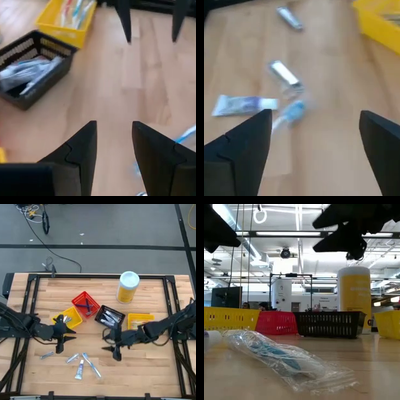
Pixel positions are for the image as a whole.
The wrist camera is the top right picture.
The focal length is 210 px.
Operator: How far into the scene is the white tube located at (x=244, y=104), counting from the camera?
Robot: Approximately 29.2 cm
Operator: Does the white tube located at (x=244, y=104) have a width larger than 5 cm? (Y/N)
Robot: N
